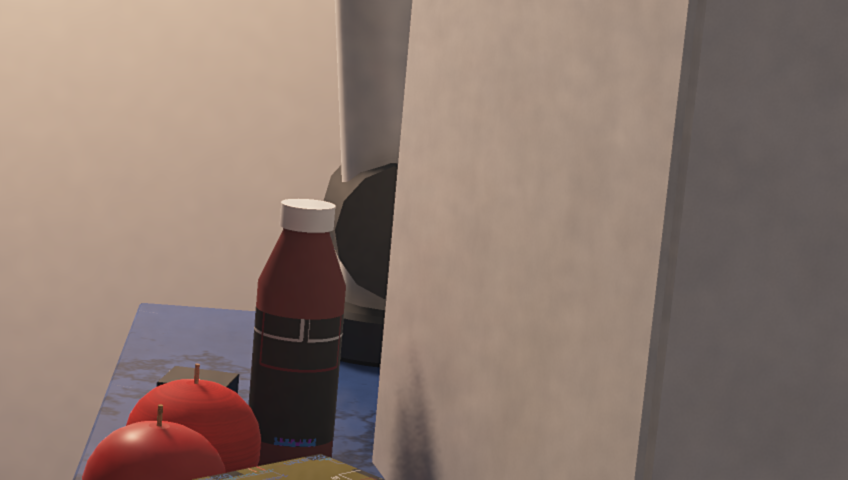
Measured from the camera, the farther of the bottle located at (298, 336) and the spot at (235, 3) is the spot at (235, 3).
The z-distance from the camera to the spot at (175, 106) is 327 cm.
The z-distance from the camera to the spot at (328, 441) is 113 cm.
